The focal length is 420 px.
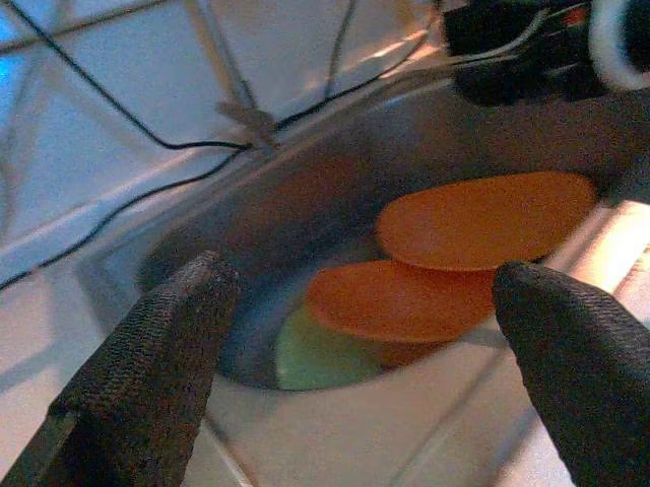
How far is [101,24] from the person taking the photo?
422 millimetres

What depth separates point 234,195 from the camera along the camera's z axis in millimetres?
465

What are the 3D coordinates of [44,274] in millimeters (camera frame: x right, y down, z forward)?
(-298, 30, 420)

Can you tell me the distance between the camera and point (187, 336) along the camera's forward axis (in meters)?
0.074

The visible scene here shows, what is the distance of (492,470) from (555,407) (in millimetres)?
62

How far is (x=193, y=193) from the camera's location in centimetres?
48.4

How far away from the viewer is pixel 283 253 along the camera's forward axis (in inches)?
20.05

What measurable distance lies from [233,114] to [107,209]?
18.4cm

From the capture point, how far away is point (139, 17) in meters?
0.444

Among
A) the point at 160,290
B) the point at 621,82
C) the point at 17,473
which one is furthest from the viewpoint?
the point at 621,82

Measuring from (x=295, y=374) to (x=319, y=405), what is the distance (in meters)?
0.247

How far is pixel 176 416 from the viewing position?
7.0 cm

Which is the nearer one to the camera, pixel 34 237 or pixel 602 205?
pixel 602 205

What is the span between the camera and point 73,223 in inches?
17.89

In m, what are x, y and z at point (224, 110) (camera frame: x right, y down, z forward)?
(-0.120, -0.155, 0.463)

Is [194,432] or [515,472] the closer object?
[194,432]

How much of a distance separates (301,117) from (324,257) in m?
0.219

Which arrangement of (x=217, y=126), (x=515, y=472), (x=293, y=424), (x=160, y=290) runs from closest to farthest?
(x=160, y=290) < (x=515, y=472) < (x=293, y=424) < (x=217, y=126)

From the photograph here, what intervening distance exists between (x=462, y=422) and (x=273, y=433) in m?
0.076

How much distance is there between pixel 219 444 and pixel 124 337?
126mm

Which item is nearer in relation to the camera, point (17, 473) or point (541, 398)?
point (17, 473)

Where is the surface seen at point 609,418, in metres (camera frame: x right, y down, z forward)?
(0.044, 0.027, 0.064)

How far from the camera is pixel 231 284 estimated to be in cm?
9.6
